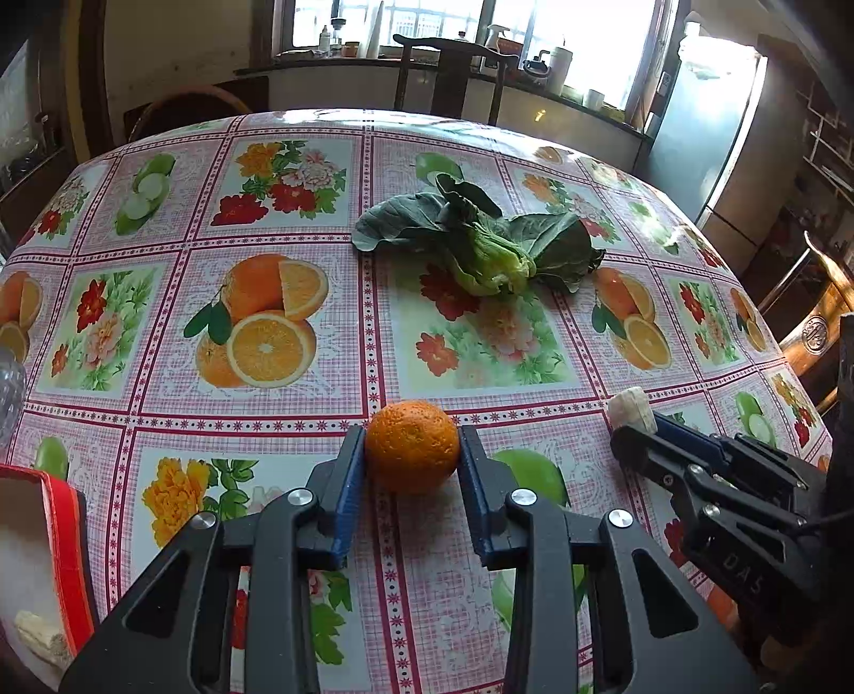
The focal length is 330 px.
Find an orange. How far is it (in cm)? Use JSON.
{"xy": [412, 446], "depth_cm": 10.2}
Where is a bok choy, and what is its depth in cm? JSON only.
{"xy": [483, 251], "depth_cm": 17.0}
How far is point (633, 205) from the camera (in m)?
0.284
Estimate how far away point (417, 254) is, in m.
0.197
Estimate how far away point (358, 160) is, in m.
0.226
